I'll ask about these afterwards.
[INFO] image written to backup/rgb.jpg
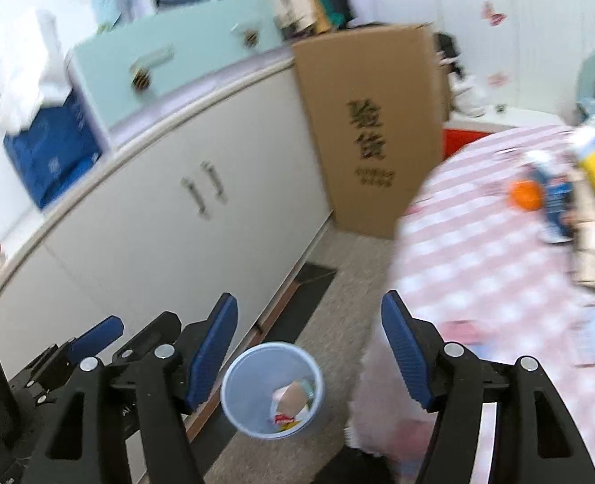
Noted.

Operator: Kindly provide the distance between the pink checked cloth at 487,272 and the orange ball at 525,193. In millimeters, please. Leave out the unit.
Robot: 93
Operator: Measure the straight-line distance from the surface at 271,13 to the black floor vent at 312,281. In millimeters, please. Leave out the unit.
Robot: 1054
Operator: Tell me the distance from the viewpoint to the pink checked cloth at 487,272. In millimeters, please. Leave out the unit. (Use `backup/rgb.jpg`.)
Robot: 149
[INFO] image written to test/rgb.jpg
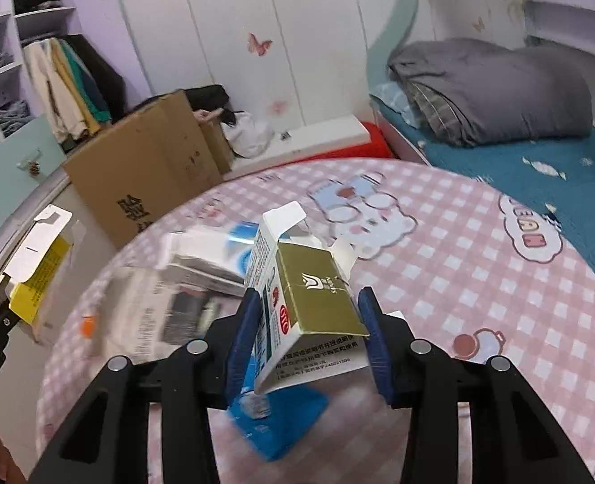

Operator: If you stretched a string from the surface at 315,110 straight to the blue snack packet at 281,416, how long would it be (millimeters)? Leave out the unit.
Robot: 1425
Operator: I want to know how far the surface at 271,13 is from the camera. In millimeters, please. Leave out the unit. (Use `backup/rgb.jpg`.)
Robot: 751
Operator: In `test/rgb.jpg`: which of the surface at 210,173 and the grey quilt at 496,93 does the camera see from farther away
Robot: surface at 210,173
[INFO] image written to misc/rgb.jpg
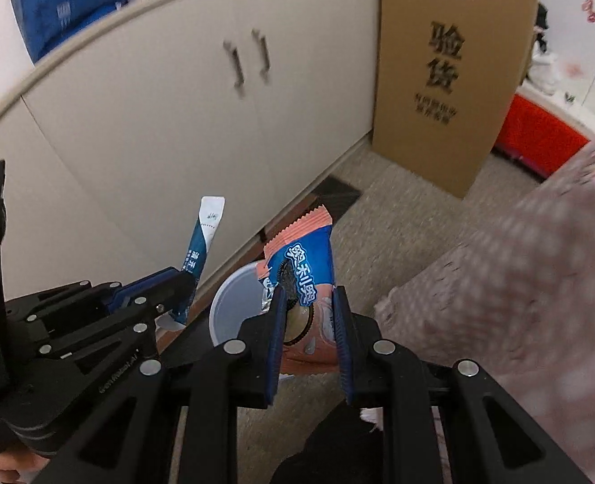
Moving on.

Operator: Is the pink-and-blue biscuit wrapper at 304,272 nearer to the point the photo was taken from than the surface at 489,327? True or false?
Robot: true
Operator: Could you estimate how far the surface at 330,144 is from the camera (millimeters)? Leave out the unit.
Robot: 871
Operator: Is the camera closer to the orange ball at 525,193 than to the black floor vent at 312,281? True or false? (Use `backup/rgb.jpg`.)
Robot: true
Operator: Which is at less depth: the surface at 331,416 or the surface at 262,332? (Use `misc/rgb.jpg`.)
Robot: surface at 262,332
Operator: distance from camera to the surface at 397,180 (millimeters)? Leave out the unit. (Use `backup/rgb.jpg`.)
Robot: 919
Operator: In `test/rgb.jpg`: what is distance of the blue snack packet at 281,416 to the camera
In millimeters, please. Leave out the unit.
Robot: 138
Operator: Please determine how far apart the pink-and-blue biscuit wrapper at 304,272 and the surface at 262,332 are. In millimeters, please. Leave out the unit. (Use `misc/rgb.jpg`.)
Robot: 44
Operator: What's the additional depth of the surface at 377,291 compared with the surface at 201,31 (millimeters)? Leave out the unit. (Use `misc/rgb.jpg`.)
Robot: 433
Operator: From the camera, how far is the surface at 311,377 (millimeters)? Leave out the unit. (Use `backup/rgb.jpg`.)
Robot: 691
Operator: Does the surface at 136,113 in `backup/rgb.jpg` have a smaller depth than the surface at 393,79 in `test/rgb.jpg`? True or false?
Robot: true
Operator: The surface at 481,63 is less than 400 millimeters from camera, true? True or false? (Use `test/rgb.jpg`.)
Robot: false
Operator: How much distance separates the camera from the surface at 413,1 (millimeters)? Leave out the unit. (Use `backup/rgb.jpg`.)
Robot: 863
